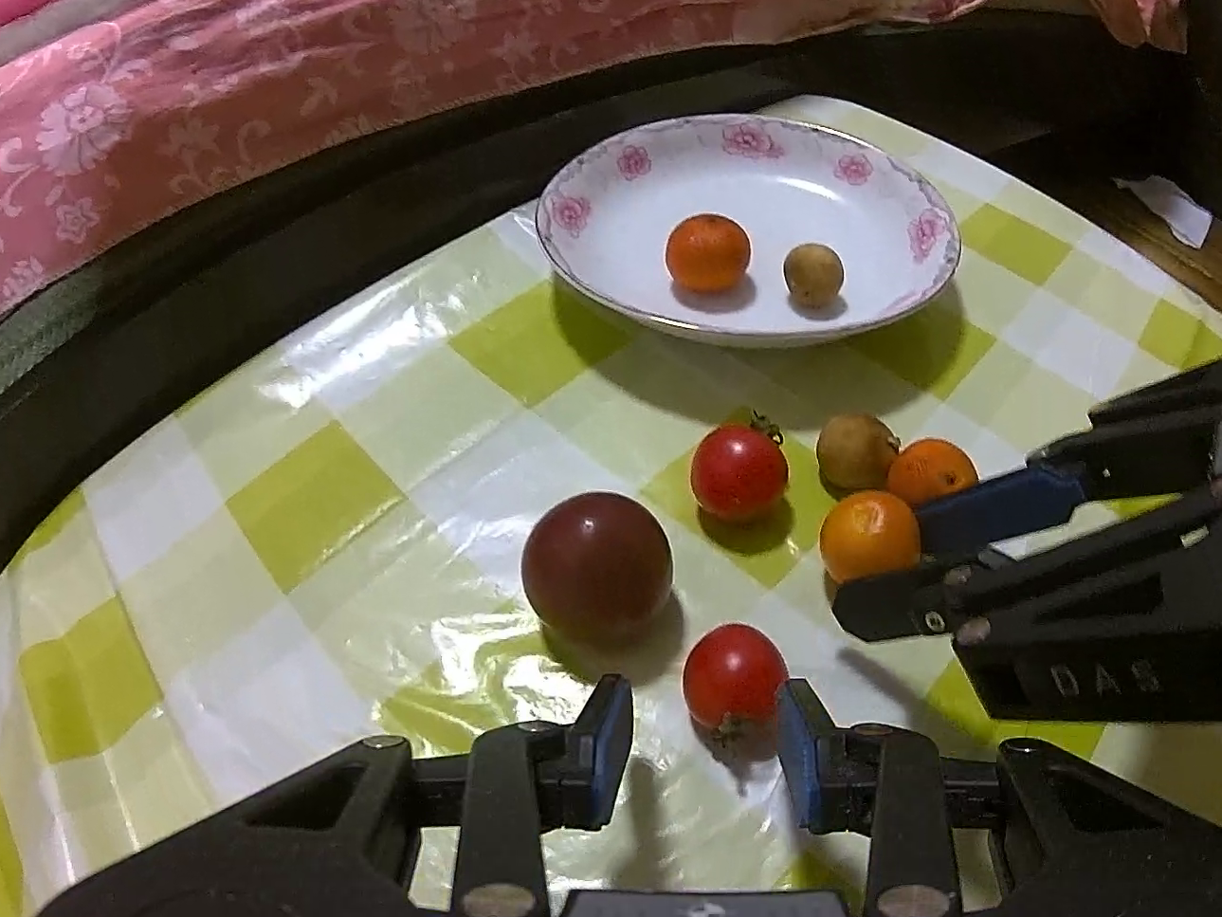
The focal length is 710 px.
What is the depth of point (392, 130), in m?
0.269
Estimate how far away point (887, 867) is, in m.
0.067
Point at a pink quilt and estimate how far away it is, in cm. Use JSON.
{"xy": [413, 13], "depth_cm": 23.6}
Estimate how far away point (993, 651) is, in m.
0.120
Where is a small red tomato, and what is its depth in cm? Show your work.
Location: (734, 681)
Edges: (719, 744), (746, 625)
Size in the image = sqrt((746 - 719)^2 + (744 - 625)^2) = 122 px
True size ≈ 3.3 cm
Distance = focal length * true size / size in the image = 710 * 3.3 / 122 = 19.2 cm
